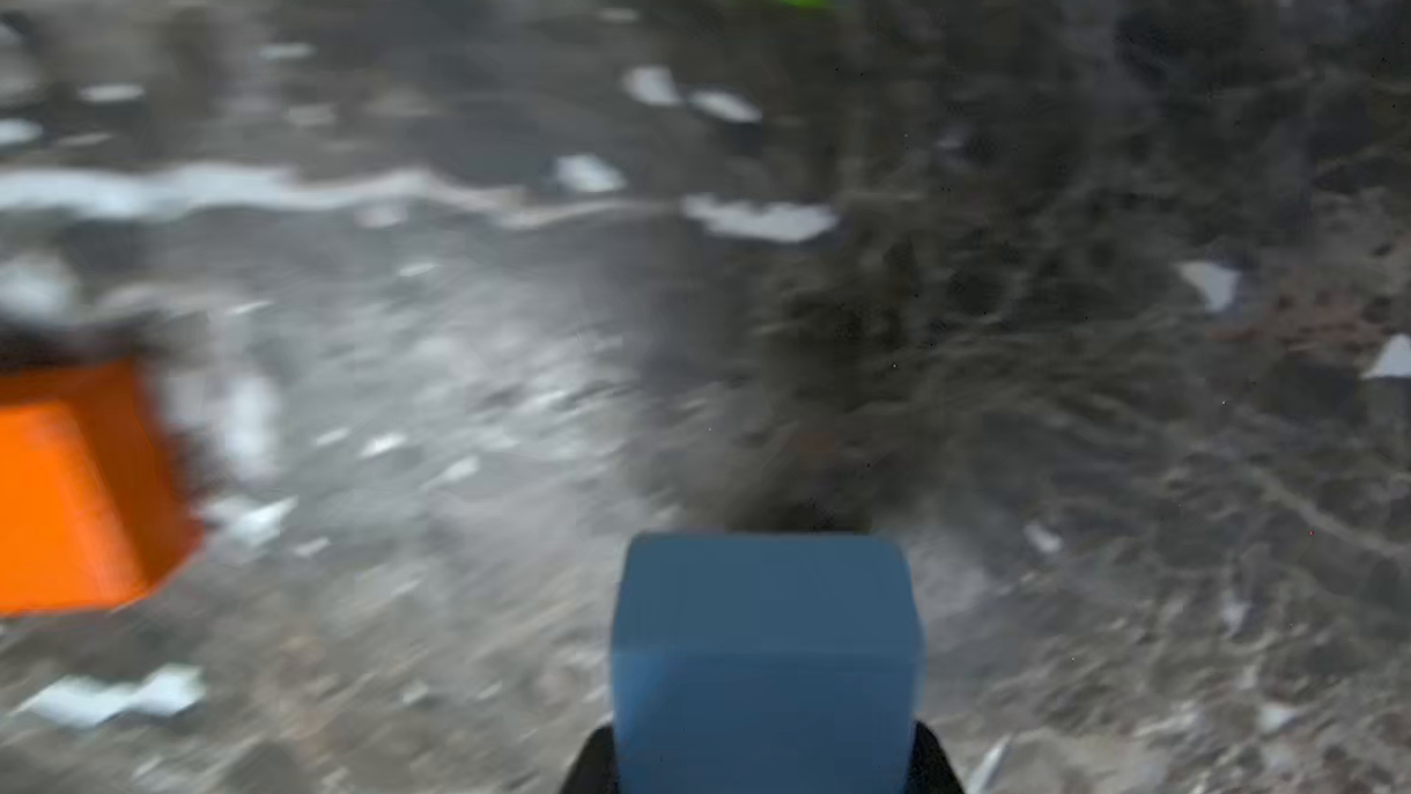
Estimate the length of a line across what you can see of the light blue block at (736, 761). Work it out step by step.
Physical span: about 2.8 cm
Edge pixels: (618, 761), (908, 761)
Span in the image = 908 - 618 = 290 px
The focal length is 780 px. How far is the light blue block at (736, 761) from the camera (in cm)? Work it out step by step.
Depth = focal length * physical span / span in the image = 780 * 2.8 / 290 = 7.5 cm
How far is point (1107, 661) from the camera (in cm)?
11.8
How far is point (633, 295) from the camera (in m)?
0.102
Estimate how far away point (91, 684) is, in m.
0.131
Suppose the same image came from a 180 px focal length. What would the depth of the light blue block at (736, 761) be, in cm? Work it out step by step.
Depth = focal length * physical span / span in the image = 180 * 2.8 / 290 = 1.7 cm
